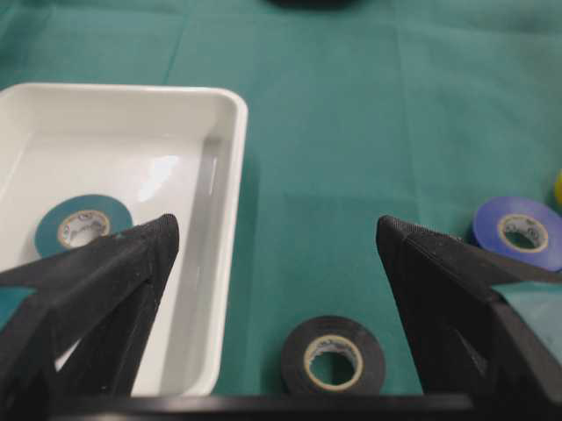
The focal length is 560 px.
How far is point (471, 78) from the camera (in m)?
0.584
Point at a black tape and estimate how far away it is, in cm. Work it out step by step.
Position in the image: (319, 333)
Endpoints: (282, 355), (383, 355)
Span in pixels = 383 − 282 = 101 px
True span ≈ 6.6 cm
Depth = focal length × true span ÷ span in pixels = 560 × 6.6 ÷ 101 = 36.6 cm
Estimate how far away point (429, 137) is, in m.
0.526
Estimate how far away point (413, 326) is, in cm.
13.6
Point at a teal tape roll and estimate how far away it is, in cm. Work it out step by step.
Position in the image: (84, 218)
Endpoints: (35, 237), (123, 204)
Span in pixels = √((123 − 35)² + (237 − 204)²) = 94 px
True span ≈ 6.9 cm
Depth = focal length × true span ÷ span in pixels = 560 × 6.9 ÷ 94 = 41.1 cm
